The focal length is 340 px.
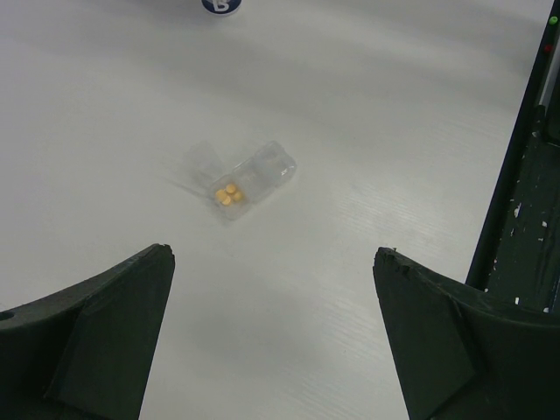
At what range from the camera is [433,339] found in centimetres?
9.3

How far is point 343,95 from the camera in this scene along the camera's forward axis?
386mm

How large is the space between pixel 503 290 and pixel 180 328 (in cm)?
31.0

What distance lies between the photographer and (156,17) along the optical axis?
419 millimetres

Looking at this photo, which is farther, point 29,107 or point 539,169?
point 29,107

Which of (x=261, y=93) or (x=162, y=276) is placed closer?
(x=162, y=276)

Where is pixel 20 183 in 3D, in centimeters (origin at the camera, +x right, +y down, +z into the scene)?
(-27.9, -3.1, 36.4)

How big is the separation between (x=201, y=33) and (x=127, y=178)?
197 mm

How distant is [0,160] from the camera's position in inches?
14.62

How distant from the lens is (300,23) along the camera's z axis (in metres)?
0.414

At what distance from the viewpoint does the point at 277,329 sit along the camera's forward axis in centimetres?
32.1

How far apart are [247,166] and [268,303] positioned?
0.141 meters

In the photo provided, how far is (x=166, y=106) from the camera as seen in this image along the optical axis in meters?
0.386

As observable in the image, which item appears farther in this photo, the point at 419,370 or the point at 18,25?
the point at 18,25

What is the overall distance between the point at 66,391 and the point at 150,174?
31.3 cm

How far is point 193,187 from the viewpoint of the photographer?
35.9 cm

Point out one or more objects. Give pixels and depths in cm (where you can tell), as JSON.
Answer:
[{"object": "pills", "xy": [229, 195], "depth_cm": 35.6}, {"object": "clear packet", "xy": [262, 171]}]

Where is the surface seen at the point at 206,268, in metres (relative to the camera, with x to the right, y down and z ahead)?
(-0.073, 0.055, 0.337)
